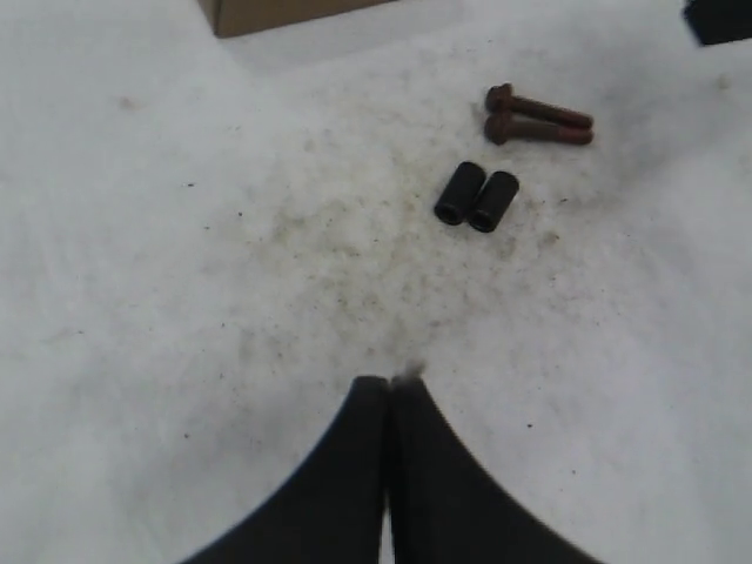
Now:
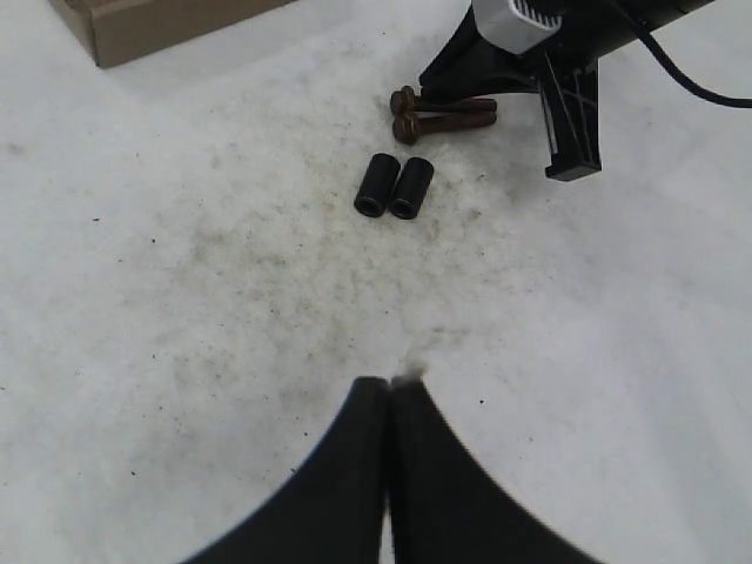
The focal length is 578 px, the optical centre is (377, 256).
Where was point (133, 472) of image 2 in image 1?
[186, 435]
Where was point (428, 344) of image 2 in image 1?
[484, 360]
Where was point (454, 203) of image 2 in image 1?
[532, 223]
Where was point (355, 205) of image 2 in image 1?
[435, 209]
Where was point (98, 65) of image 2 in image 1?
[215, 34]
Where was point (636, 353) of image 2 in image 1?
[694, 407]
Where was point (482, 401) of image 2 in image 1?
[530, 425]
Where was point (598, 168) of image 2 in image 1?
moved
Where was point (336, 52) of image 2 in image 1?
[440, 52]
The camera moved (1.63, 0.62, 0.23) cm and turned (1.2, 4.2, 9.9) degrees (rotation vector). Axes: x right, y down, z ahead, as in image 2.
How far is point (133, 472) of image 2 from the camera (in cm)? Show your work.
Same point in image 1: (186, 435)
Lens distortion: small
Without the rotation = (186, 435) rotated by (-1.2, -4.2, -9.9) degrees = (173, 488)
Parallax in x = 173 − 133 = 40 px
Pixels from centre = 173 − 377 = -204 px
Depth = (focal length × move right − pixels from centre × move ahead) ÷ parallax = (578 × 1.63 − (-204) × 0.23) ÷ 40 = (942.14 − (-46.92)) ÷ 40 = 989.06 ÷ 40 = 24.7 cm
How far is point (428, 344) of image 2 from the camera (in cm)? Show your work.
Same point in image 1: (484, 360)
Lens distortion: small
Without the rotation = (484, 360) rotated by (-1.2, -4.2, -9.9) degrees = (458, 355)
Parallax in x = 458 − 428 = 30 px
Pixels from centre = 458 − 377 = 81 px
Depth = (focal length × move right − pixels from centre × move ahead) ÷ parallax = (578 × 1.63 − 81 × 0.23) ÷ 30 = (942.14 − 18.63) ÷ 30 = 923.51 ÷ 30 = 30.8 cm
